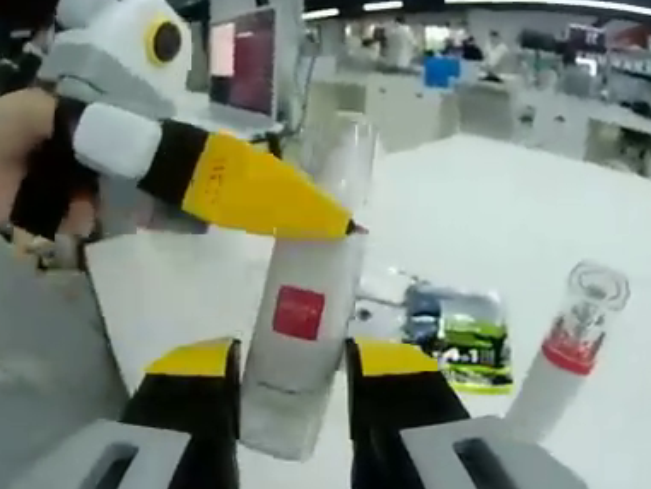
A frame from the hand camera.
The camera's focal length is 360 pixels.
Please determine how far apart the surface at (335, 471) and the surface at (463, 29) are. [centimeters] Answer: 567.1 cm
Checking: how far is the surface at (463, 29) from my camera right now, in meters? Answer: 4.392 m
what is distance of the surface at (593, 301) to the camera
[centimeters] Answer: 15.4 cm
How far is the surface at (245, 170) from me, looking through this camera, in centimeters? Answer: 10.2 cm
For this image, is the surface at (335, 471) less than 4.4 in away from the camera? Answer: No
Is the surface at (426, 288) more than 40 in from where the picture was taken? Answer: No
